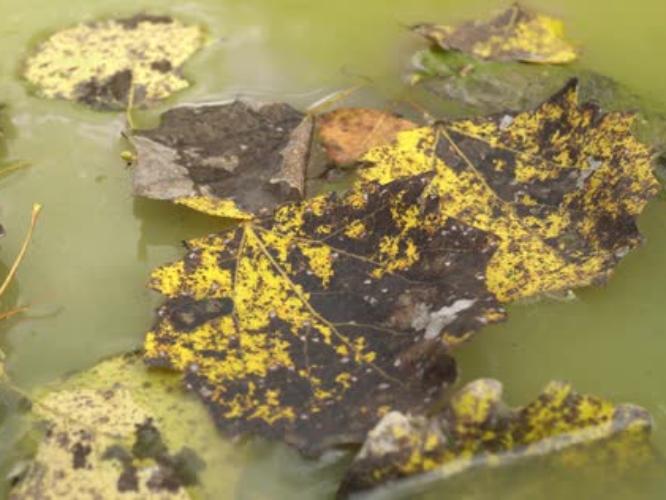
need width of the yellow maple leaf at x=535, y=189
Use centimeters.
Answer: About 6.6 centimeters
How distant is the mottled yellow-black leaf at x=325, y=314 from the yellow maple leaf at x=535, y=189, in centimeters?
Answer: About 6.4 centimeters
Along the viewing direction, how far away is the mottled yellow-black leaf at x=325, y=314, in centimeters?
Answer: About 28.1 centimeters
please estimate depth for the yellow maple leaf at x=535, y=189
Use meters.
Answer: About 0.305 meters
